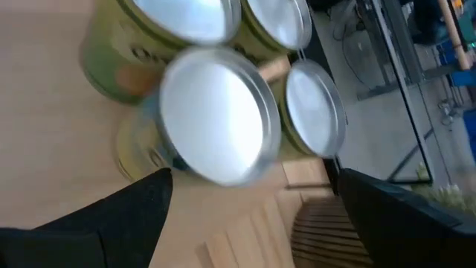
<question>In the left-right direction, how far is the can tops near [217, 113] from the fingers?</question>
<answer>Looks like 19 millimetres left.</answer>
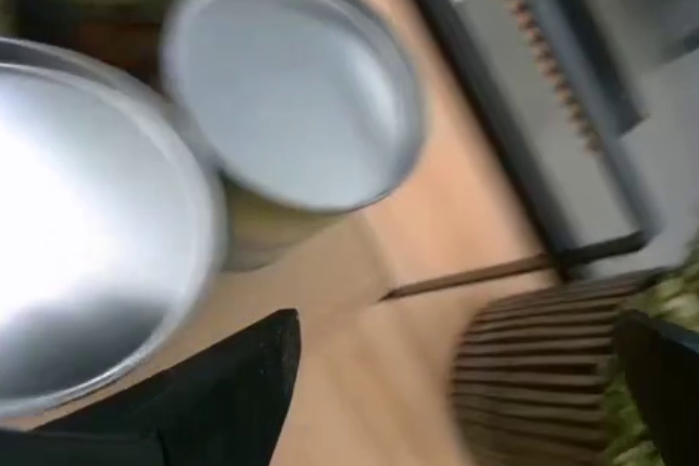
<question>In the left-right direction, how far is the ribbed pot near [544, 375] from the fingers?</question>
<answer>Looks like 50 millimetres right.</answer>
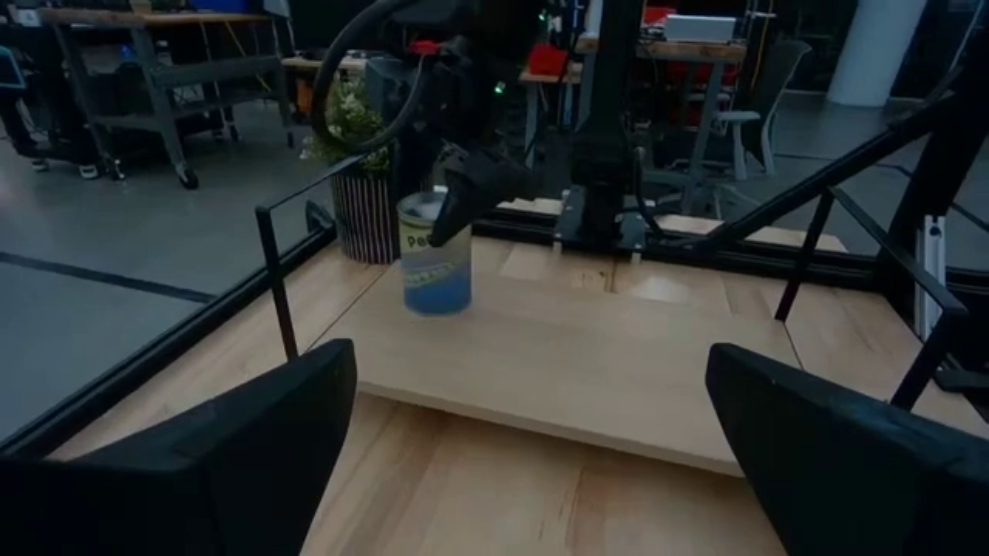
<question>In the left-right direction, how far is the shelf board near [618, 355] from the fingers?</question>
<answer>Looks like 92 millimetres right.</answer>
